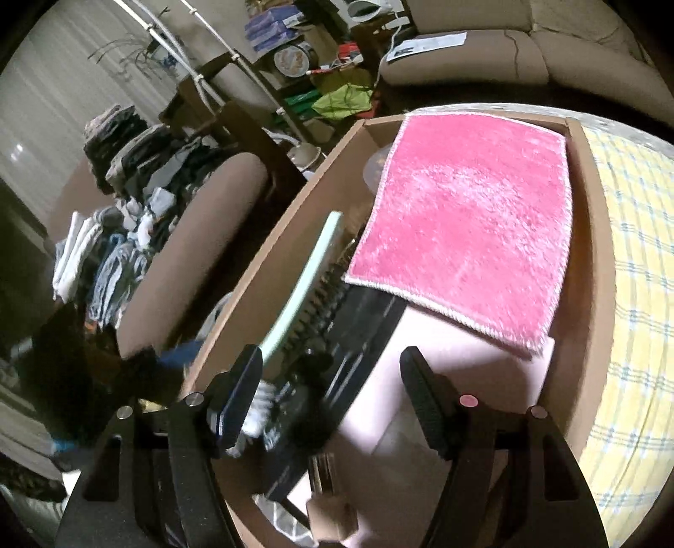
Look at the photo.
Is the brush handle at pixel x=303, y=287 nearer to the point the photo was taken from than the pale pink block at pixel x=442, y=380?

No

Quick one: depth of the pink cloth at pixel x=468, y=219? (in mm) Number only.

142

Ranking point x=362, y=306 and point x=520, y=372 by distance from the camera, which comes out farther?

point x=362, y=306

How far is point x=251, y=84 away from point x=344, y=132? (in mm) Number only.

601

Estimate how far from the lens point x=247, y=160 is. (in mm) Number only.

692

